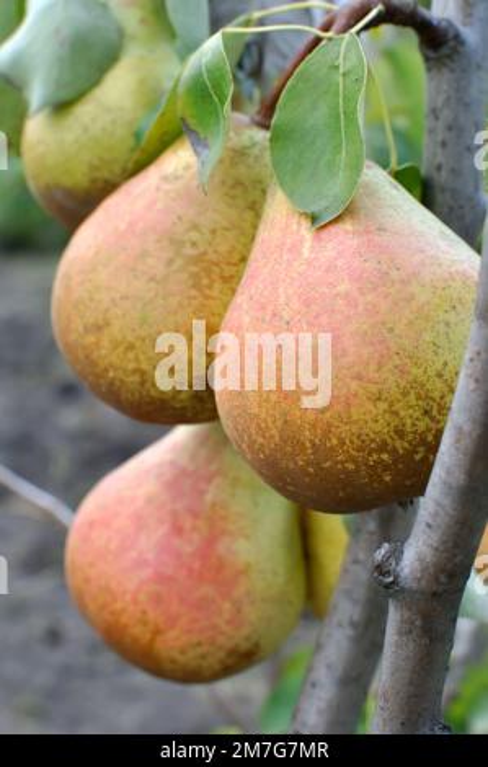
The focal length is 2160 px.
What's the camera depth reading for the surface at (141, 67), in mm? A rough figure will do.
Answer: Around 747 millimetres
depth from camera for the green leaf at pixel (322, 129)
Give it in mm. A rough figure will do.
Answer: Around 601 millimetres
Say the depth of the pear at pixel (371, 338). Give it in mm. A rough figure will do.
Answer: Around 576 millimetres
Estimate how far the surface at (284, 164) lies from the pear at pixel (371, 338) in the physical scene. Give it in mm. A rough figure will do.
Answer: Around 60 millimetres
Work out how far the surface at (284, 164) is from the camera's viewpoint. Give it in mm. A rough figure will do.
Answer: Around 602 millimetres
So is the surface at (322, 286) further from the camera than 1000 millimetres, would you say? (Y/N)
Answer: N
